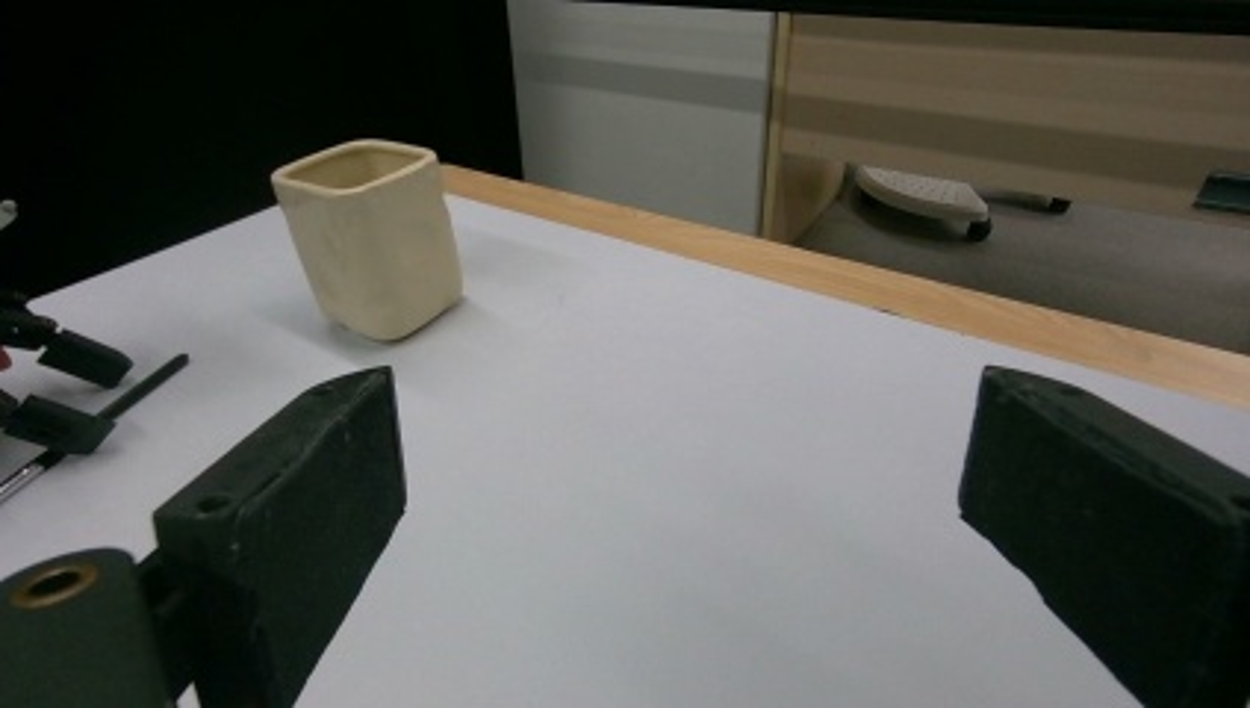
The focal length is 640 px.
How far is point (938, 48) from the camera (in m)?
1.21
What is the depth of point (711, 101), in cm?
147.7
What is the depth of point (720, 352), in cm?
39.7
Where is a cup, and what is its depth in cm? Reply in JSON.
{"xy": [358, 193], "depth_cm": 35.5}
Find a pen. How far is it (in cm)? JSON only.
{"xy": [45, 461], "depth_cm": 34.4}
